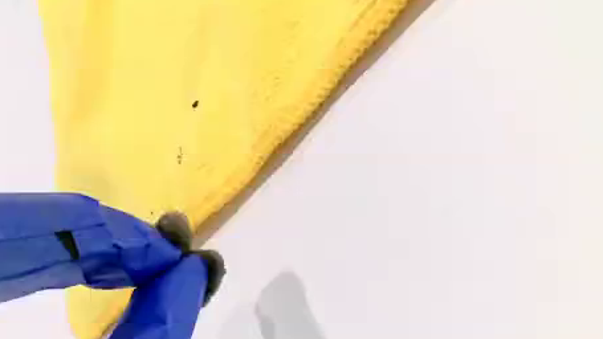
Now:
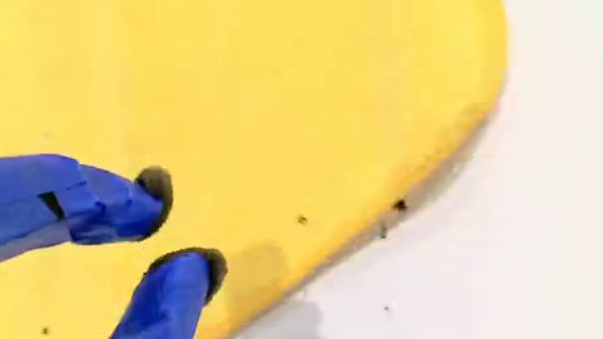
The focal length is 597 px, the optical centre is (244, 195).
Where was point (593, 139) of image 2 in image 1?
out of view
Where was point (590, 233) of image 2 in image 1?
out of view
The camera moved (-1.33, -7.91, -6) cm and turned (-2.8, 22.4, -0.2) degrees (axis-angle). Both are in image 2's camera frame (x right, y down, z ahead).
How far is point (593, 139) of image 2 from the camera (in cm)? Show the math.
In image 1: out of view, so can't triangulate
Depth by eye: about 14.7 cm
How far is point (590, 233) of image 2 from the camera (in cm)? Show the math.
In image 1: out of view, so can't triangulate
Depth by eye: about 14.5 cm
